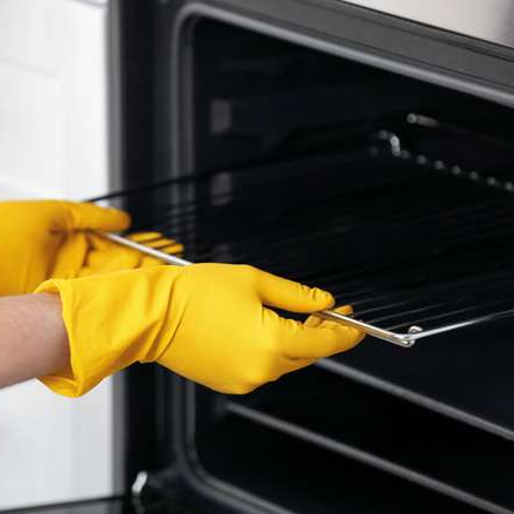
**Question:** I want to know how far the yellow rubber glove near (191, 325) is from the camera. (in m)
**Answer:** 1.47 meters.

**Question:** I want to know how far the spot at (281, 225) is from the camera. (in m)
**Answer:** 1.78 meters.

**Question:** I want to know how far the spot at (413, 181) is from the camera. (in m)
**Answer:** 1.89 meters.

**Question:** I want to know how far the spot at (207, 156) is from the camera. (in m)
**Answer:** 1.81 meters.

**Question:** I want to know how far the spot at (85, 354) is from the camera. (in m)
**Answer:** 1.43 meters.

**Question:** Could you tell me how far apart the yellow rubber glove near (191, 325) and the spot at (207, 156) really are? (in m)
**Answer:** 0.37 meters.

